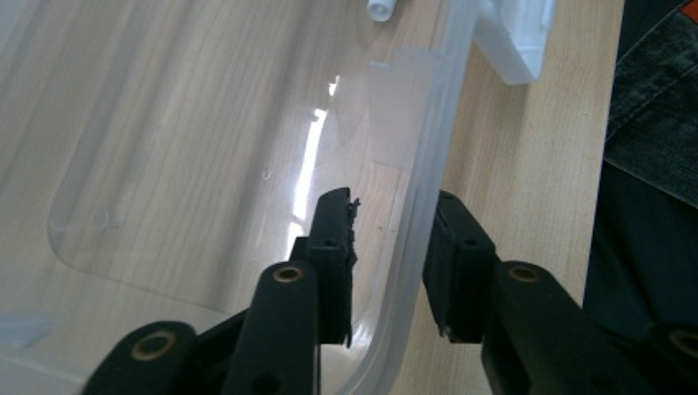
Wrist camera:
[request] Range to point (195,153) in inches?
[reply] about 8 inches
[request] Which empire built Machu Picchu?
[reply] The Inca Empire
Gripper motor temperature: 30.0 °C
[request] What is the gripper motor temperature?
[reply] 30.0 °C
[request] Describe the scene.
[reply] A black two-fingered gripper is positioned around the edge of a clear plastic container on a light wooden surface. Part of a translucent latch or clip sticks out from the container near the top. Dark fabric, some of it like denim, is visible on the right.
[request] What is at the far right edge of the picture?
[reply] It is dark fabric that looks like someone's clothing.
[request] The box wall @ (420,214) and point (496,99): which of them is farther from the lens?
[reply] point (496,99)
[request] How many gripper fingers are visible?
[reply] Two gripper fingers are visible.
